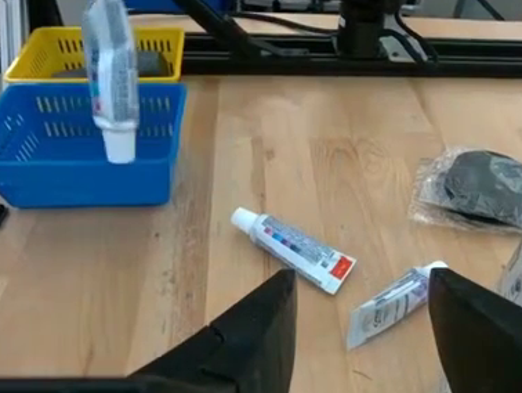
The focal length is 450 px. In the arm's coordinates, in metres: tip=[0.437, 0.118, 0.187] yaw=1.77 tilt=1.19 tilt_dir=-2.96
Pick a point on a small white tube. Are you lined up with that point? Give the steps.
Small white tube: at (111, 69)
Going straight down, the gripper lands: below the picture
Offset right in the picture: about -0.115 m
Offset up in the picture: about 0.146 m
Picture right, in the arm's axes = (cos(yaw), sin(yaw)) = (cos(1.77), sin(1.77)) = (-0.198, 0.980)
Picture up, in the arm's axes = (-sin(yaw), cos(yaw)) = (-0.980, -0.198)
Move = offset right * picture right + offset up * picture up = -0.115 * (-0.198, 0.980) + 0.146 * (-0.980, -0.198) = (-0.120, -0.142) m
New position = tip + move = (0.437, 0.118) + (-0.120, -0.142) = (0.317, -0.024) m
Distance to move = sqrt((-0.120)^2 + (-0.142)^2) = 0.186 m
Lined up (within 0.02 m)? 0.186 >= 0.02, so no
